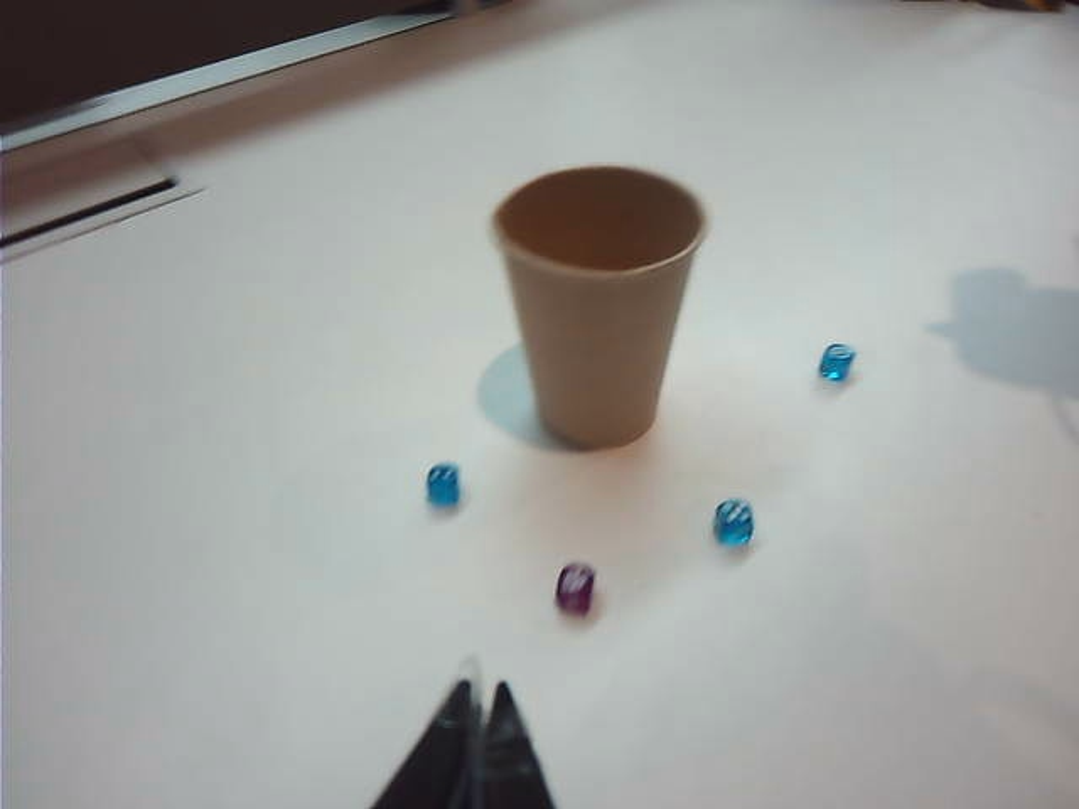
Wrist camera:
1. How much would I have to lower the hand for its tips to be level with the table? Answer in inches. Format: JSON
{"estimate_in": 5.6}
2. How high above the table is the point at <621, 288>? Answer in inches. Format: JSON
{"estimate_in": 3.5}
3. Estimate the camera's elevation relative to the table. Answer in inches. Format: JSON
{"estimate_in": 9.3}
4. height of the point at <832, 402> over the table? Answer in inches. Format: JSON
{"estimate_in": 0.0}
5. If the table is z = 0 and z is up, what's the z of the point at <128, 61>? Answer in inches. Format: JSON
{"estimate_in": 1.7}
